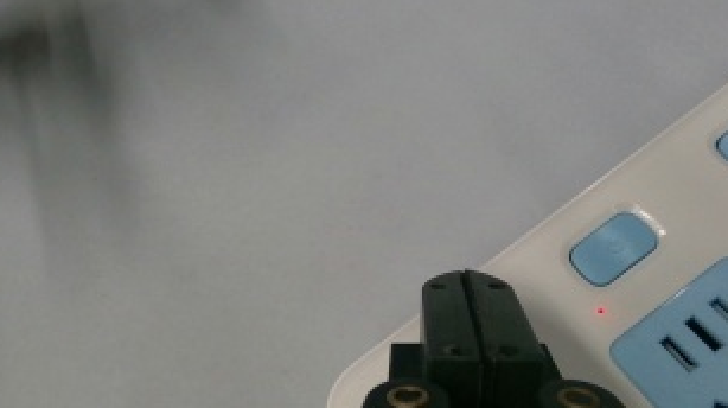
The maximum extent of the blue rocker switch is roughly 1.8 centimetres.
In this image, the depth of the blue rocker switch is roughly 11.3 centimetres.
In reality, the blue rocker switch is 1.0 centimetres wide.
